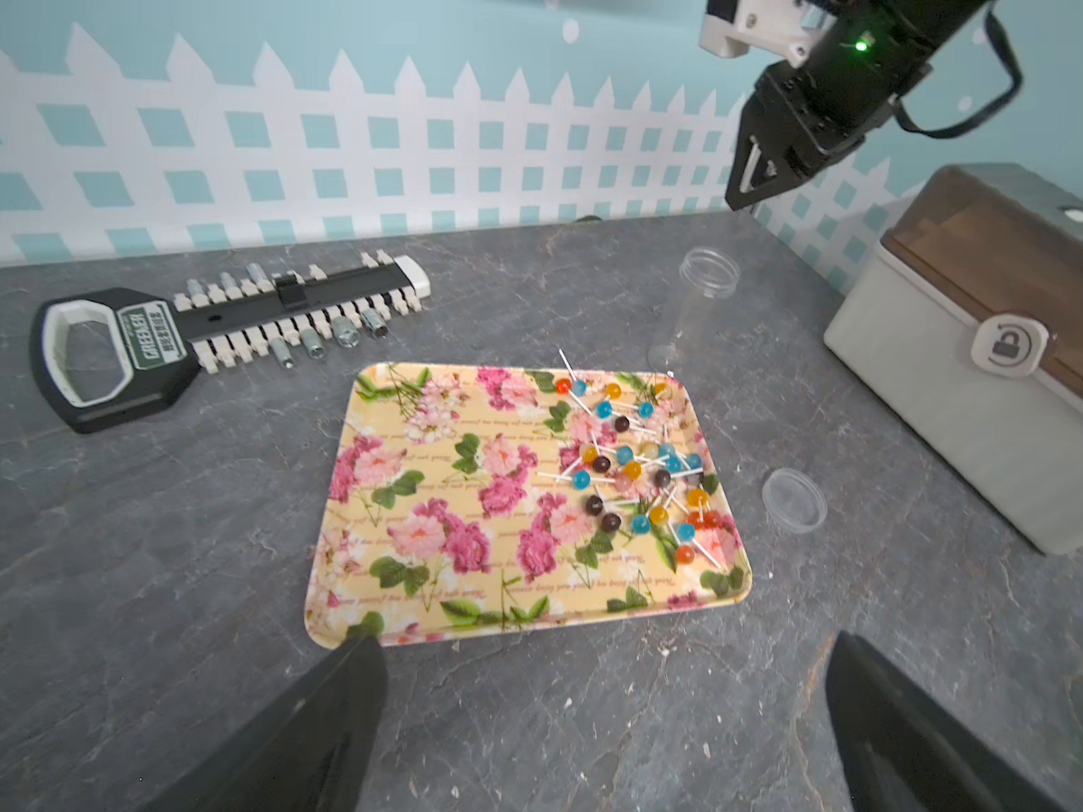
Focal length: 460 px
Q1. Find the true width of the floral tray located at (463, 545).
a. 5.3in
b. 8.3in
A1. b. 8.3in

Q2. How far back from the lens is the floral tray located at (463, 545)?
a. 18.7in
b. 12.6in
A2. b. 12.6in

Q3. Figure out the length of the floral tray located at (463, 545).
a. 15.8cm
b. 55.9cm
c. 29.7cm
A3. c. 29.7cm

